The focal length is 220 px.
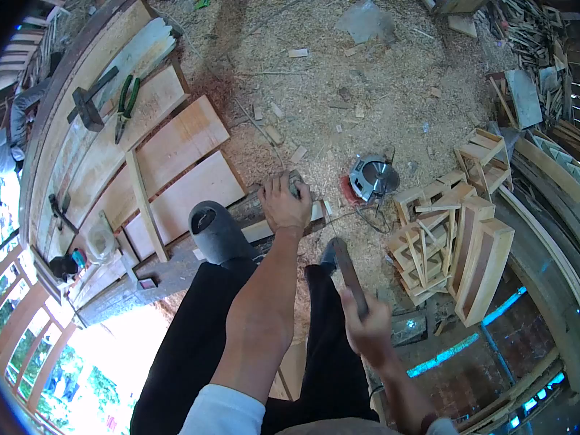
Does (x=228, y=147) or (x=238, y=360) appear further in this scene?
(x=228, y=147)

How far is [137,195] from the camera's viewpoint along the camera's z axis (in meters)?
0.504

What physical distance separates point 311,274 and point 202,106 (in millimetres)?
721

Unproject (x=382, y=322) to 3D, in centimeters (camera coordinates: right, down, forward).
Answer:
(12.3, 14.2, 26.0)

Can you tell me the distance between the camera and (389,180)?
82.2cm

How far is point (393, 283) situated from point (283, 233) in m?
1.075

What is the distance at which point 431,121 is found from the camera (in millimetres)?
859

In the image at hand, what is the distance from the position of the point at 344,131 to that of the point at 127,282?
110.6 centimetres

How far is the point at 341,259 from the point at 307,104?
78.3 centimetres

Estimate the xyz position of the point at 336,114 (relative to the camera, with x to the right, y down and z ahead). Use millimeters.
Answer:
(201, -457, 900)

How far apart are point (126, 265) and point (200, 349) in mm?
563

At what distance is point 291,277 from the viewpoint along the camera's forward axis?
0.313 meters

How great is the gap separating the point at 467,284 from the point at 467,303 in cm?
10.7

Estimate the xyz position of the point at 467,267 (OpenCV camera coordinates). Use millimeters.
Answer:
(790, 226, 749)

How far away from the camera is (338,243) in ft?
1.139

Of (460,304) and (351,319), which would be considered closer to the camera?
(351,319)

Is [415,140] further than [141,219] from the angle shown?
Yes

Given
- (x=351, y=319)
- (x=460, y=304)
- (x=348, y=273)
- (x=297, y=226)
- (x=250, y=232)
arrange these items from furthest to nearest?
(x=460, y=304) → (x=250, y=232) → (x=297, y=226) → (x=348, y=273) → (x=351, y=319)

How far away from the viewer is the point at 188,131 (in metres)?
0.442

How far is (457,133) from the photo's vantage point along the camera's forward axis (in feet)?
2.792

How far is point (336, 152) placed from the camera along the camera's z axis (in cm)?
95.4

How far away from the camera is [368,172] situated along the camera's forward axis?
855mm

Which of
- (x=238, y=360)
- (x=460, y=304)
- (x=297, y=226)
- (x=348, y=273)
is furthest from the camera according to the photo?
(x=460, y=304)
